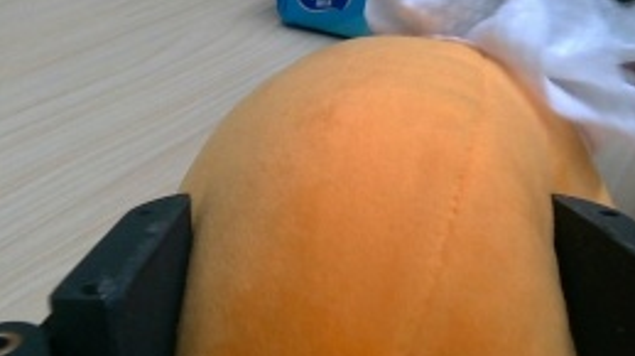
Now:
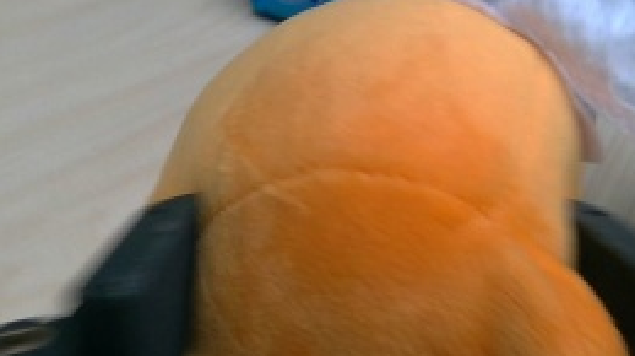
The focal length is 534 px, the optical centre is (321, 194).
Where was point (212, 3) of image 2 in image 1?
[242, 17]
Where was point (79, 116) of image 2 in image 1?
[121, 133]
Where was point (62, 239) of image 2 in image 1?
hidden
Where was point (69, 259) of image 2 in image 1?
hidden
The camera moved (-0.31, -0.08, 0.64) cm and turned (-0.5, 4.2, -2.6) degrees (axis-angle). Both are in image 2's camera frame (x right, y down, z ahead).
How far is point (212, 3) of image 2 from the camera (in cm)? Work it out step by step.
In image 1: (242, 17)
Lens distortion: small
With the camera's turn undone = (242, 17) rotated by (0.5, -4.2, 2.6) degrees = (210, 5)
Parallax in x = 210 - 212 = -2 px, too small to triangulate
Depth ≈ 35.7 cm
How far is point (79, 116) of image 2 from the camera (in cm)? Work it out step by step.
In image 1: (121, 133)
Lens distortion: small
With the camera's turn undone = (121, 133) rotated by (0.5, -4.2, 2.6) degrees = (78, 116)
Parallax in x = 78 - 79 = -1 px, too small to triangulate
Depth ≈ 25.1 cm
